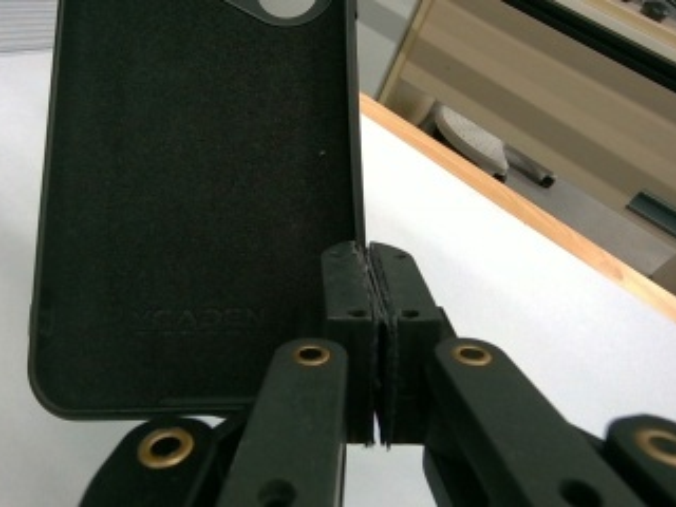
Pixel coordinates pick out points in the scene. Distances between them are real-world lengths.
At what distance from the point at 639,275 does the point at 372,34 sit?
1.221 metres

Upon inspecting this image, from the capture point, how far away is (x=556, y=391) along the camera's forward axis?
0.270 metres

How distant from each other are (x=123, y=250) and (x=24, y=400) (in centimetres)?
11.0

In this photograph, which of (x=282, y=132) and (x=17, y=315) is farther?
(x=17, y=315)

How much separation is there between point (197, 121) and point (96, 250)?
0.124 ft

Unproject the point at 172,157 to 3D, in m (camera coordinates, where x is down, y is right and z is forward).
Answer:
(-0.022, -0.039, 0.106)

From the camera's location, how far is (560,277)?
0.362 metres

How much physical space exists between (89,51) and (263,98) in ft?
0.141

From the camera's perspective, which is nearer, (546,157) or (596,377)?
(596,377)

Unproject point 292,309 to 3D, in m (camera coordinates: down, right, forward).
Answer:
(0.012, -0.010, 0.102)

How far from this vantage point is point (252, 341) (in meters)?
0.099

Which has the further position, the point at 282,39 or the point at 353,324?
the point at 282,39

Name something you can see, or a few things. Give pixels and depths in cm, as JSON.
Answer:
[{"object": "case", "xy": [193, 191], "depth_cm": 10.5}]

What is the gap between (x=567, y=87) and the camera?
1247 mm

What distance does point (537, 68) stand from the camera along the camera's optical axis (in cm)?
126.6

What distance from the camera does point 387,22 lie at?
1.398 metres

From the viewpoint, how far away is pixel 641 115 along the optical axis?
118.4cm

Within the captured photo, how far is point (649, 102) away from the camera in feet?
3.808
